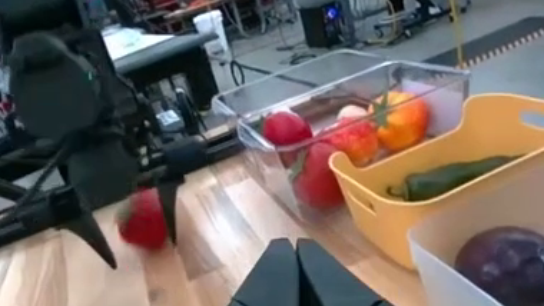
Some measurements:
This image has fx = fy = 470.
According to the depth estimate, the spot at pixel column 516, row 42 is 3864 mm from the camera.
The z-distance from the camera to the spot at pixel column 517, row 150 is 477 mm.
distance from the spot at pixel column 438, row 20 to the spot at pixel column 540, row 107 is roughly 5365 mm
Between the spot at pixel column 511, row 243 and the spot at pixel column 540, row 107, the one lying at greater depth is the spot at pixel column 540, row 107.
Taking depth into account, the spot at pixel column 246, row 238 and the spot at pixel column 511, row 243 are 279 mm apart.
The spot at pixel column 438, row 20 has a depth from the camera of 5360 mm.
